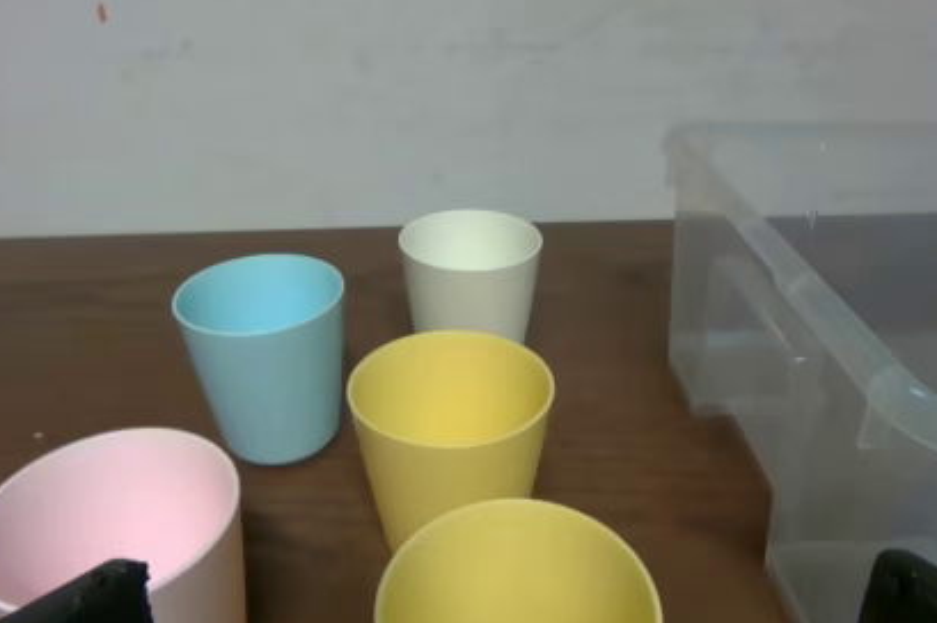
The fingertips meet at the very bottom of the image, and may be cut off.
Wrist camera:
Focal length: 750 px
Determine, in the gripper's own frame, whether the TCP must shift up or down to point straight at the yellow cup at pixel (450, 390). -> down
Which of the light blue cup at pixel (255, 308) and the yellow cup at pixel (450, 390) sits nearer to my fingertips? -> yellow cup
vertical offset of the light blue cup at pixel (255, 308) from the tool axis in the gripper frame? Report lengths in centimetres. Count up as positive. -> -7.8
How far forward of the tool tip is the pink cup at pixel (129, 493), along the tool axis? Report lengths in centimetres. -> 13.6
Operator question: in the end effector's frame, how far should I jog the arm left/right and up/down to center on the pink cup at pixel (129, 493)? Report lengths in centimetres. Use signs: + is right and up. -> -12.6, -9.2
